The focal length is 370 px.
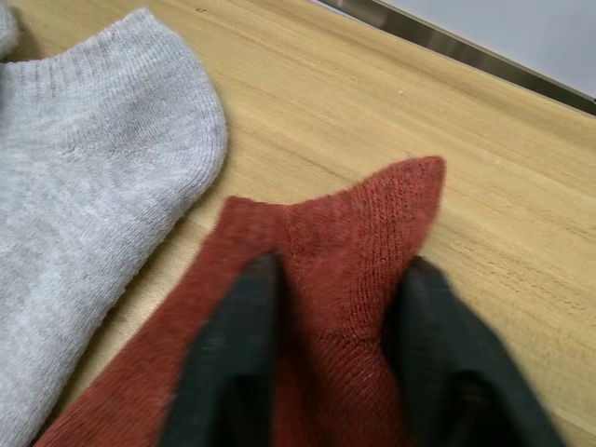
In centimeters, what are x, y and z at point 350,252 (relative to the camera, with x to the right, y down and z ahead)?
(1.2, 0.7, 8.5)

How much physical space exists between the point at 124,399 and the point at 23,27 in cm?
15.6

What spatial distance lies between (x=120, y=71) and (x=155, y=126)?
2.7 cm

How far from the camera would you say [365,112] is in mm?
143

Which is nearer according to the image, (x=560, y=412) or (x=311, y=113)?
(x=560, y=412)

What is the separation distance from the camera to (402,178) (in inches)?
3.42

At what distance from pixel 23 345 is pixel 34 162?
0.058 meters

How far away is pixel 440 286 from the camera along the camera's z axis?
73 millimetres

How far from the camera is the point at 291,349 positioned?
0.085 meters

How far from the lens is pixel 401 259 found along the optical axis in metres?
0.081

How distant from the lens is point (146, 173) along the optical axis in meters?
0.115

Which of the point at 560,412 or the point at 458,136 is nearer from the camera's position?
the point at 560,412

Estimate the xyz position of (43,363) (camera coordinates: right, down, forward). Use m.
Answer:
(-0.063, 0.035, 0.087)

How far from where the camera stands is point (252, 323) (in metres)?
0.068

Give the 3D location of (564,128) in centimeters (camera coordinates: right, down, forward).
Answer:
(10.3, -3.6, 13.9)

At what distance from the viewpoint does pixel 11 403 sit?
0.085 m

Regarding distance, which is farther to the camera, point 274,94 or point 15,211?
point 274,94

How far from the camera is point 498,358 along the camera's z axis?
0.209ft

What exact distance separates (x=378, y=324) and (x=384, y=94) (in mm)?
102

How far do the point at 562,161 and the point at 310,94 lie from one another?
0.322 ft

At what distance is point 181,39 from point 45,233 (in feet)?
0.303
